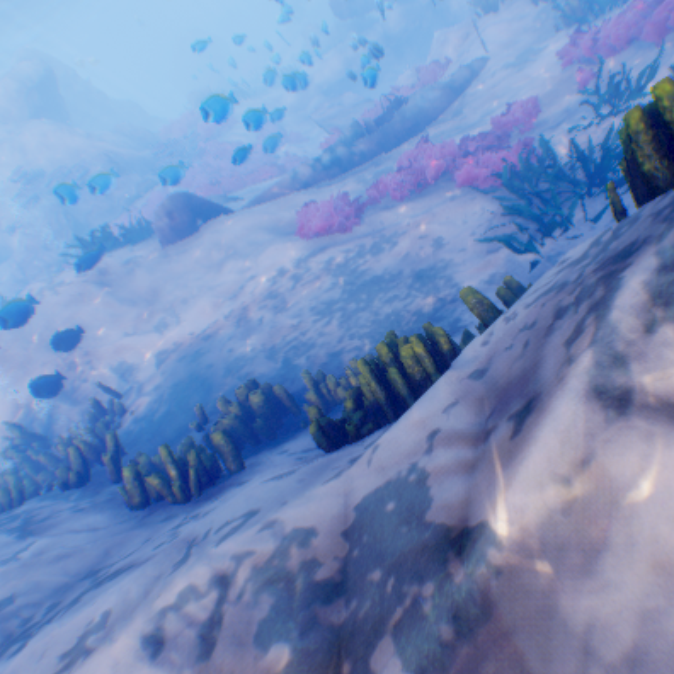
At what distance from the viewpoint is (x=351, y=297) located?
9.62 metres

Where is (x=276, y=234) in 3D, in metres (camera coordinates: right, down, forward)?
(-1.23, -2.26, 12.37)

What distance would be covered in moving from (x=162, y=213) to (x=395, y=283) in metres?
6.70

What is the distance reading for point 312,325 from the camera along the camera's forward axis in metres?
9.47

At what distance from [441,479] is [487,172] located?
879 centimetres

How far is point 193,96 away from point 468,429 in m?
37.2

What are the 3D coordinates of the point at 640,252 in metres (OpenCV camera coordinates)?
(1.22, -0.34, 2.03)

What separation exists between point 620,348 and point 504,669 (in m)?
1.17

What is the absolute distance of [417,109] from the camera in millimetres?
14889

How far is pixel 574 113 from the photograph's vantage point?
409 inches

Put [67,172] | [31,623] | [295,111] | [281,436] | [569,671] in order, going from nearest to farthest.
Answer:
[569,671] < [31,623] < [281,436] < [67,172] < [295,111]

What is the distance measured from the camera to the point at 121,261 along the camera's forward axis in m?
13.8

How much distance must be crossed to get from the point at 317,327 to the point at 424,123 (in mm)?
8504

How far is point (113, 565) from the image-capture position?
15.5ft

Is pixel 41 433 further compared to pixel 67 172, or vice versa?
pixel 67 172

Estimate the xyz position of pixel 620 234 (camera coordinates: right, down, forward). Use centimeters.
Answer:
(144, -52, 258)

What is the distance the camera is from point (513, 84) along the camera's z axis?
13351mm

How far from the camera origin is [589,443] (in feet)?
5.87

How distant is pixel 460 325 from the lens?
7.68 m

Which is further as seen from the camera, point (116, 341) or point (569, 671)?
point (116, 341)

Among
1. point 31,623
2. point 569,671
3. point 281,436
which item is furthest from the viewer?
point 281,436

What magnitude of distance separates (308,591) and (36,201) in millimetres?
26308
